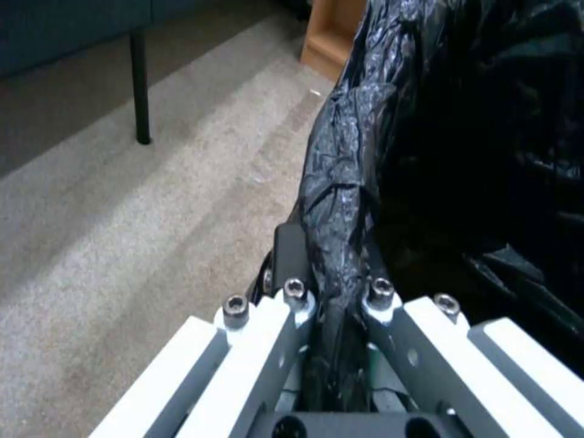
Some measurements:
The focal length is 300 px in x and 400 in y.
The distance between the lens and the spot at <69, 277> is 16.9 inches.
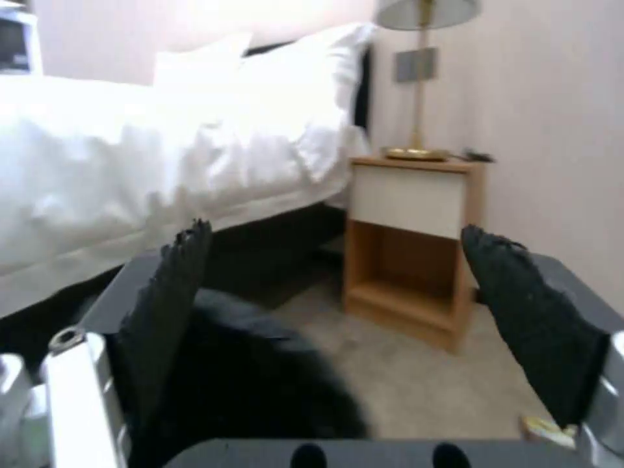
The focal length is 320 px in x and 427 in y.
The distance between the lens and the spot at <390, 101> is 56.0 inches.
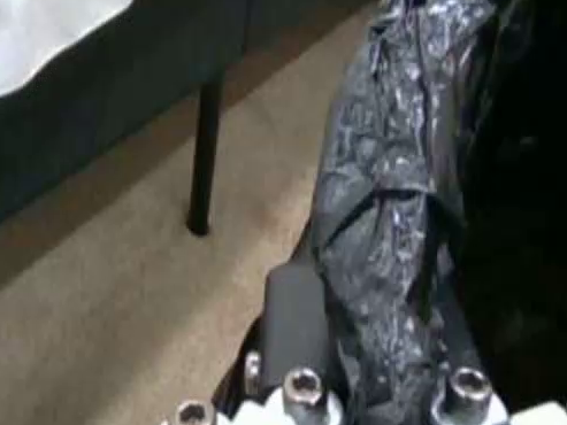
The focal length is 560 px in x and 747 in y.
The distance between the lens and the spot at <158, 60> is 18.4 inches.
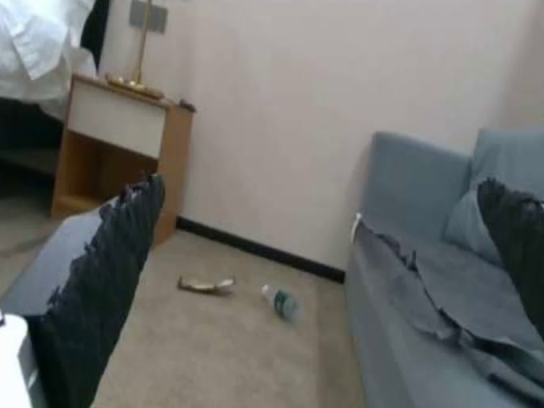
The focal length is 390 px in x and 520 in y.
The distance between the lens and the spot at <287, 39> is 73.3 inches.
